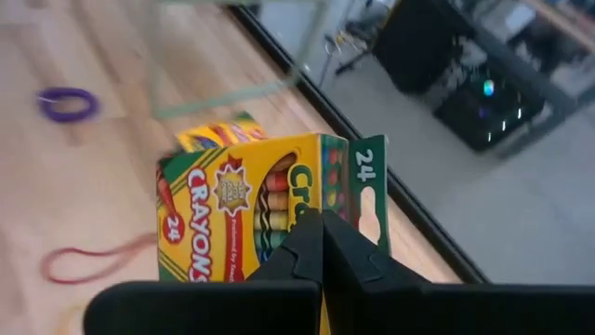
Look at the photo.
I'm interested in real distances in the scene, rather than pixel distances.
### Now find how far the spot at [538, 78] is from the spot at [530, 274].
Looks like 49.5 in.

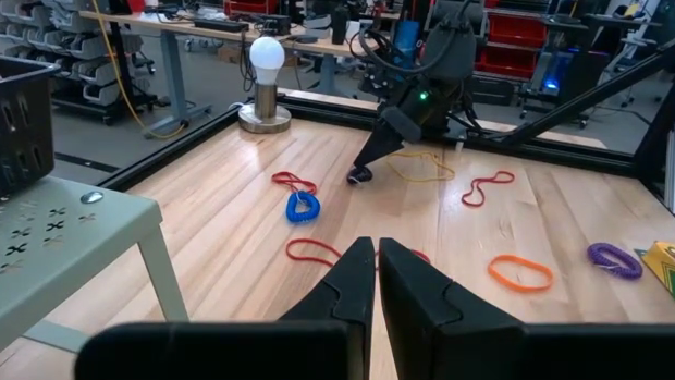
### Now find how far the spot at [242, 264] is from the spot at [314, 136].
Looks like 13.4 in.

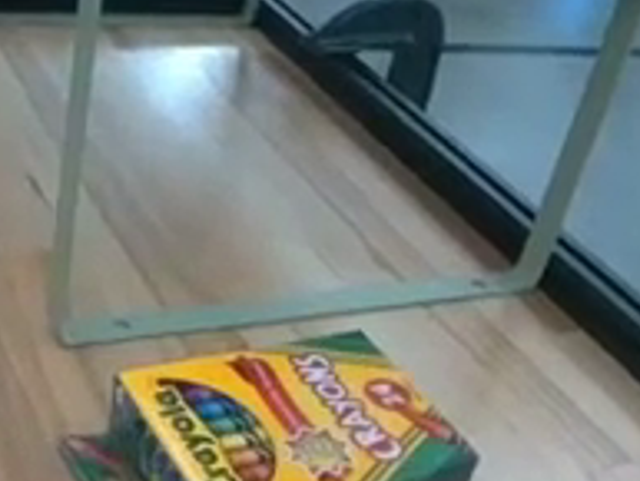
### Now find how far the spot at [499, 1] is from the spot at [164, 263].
Looks like 147.7 in.

